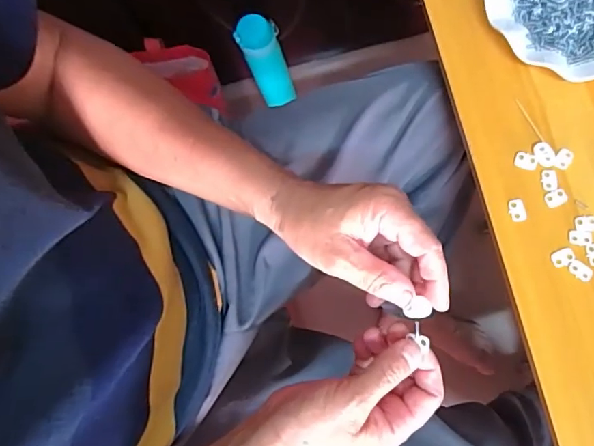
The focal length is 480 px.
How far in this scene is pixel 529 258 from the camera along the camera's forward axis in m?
0.373

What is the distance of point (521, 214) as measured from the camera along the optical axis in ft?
1.252

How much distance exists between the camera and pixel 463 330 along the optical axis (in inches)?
30.54

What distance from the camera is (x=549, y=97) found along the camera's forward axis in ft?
1.355

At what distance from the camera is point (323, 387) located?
1.033ft

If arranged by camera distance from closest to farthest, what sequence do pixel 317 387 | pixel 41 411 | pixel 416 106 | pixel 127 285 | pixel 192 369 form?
pixel 41 411 → pixel 317 387 → pixel 127 285 → pixel 192 369 → pixel 416 106

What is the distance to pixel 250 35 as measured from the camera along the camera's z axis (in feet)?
2.766

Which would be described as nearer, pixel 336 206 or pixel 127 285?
pixel 336 206

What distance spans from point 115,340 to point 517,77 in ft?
1.283

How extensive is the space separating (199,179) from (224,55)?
1.977 feet

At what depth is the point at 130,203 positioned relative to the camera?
17.43 inches

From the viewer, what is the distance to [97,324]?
333 mm

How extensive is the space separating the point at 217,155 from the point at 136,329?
13.3cm

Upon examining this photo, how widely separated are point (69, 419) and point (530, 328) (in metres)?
0.322

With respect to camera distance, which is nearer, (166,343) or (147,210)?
(166,343)

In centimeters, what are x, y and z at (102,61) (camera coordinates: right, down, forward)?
(-13.7, -11.7, 39.6)

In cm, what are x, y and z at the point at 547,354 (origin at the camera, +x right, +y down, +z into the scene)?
(20.0, 10.5, 35.1)

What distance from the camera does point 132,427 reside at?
35.5cm

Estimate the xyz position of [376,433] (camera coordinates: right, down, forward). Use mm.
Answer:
(54, 141, 312)

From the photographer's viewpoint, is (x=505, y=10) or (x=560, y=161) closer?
(x=560, y=161)

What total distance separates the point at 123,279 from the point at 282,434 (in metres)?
0.159

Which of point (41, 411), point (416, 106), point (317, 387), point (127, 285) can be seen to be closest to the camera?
point (41, 411)

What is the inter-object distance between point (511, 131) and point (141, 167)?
31.1cm
